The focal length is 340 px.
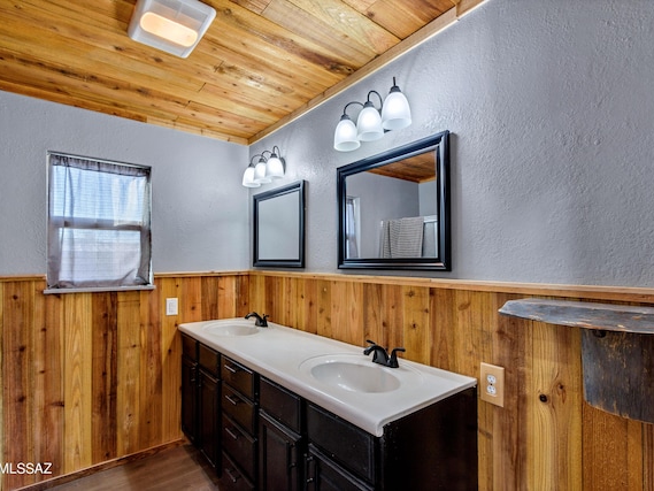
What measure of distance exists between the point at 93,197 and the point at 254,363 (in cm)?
160

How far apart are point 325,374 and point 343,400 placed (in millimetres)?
472

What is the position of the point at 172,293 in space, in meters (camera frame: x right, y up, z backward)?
(-1.11, -0.35, -2.44)

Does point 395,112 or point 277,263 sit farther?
point 277,263

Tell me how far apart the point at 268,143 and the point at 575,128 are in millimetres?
2037

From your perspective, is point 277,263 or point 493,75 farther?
point 277,263

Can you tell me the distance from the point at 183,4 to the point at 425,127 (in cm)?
111

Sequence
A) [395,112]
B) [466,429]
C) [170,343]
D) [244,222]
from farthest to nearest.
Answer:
[244,222] → [170,343] → [395,112] → [466,429]

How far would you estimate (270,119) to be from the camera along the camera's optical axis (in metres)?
2.50

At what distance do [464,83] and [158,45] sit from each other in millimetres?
1353

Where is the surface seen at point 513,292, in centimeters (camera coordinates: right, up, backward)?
(65, -17, -122)

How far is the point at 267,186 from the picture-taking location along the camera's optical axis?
2679mm

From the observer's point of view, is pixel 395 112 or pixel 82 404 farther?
pixel 82 404

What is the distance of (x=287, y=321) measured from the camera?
234 centimetres

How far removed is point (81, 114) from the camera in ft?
7.11

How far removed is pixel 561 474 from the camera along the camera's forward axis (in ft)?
3.59

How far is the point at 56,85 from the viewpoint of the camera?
197cm

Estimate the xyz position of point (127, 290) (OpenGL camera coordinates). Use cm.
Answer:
(-134, -30, -226)

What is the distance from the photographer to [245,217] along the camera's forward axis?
2.88 meters

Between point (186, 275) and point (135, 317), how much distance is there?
1.42 feet

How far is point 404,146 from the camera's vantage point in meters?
1.62

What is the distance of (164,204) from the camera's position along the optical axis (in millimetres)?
2476

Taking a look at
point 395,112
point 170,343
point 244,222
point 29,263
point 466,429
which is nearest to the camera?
point 466,429
